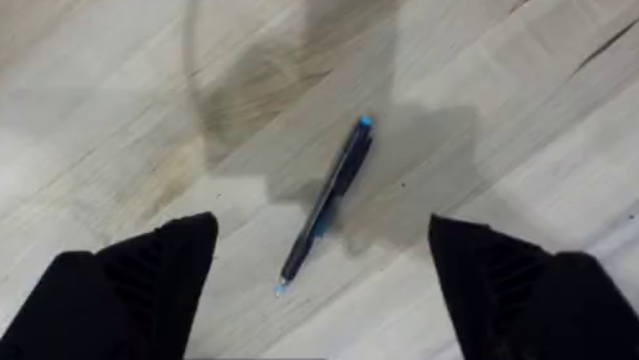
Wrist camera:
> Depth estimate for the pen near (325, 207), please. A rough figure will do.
34 cm from the camera.
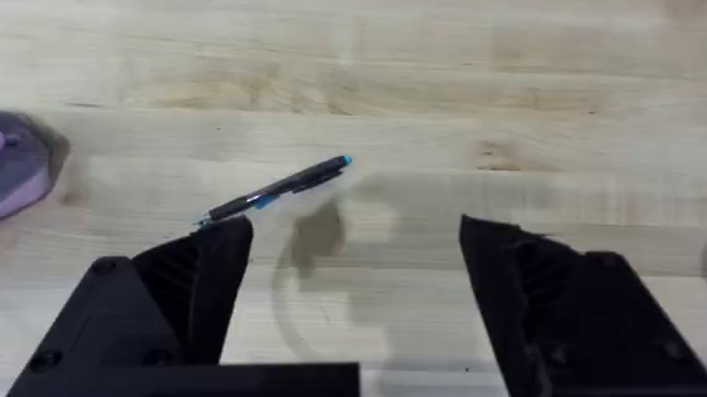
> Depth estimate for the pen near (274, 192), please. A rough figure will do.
40 cm from the camera.
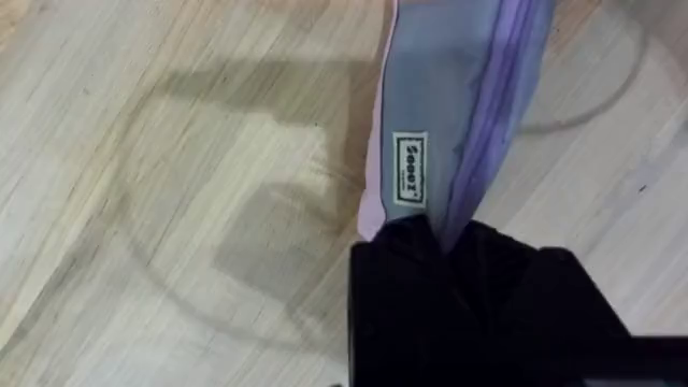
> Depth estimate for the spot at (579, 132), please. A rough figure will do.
27 cm from the camera.
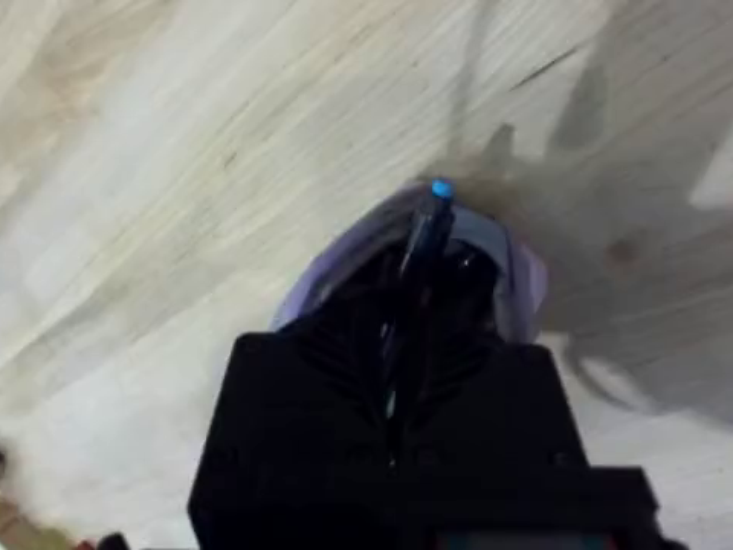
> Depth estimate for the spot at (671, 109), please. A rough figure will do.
21 cm from the camera.
